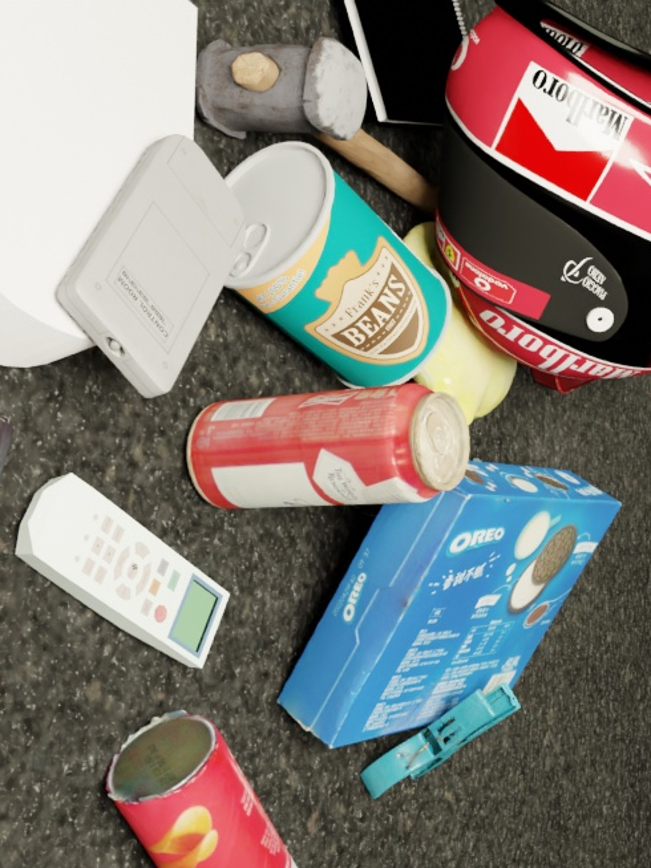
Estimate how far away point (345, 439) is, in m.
0.679
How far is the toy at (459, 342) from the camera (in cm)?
94.4
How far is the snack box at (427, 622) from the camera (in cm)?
86.2
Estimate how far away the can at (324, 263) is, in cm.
78.2
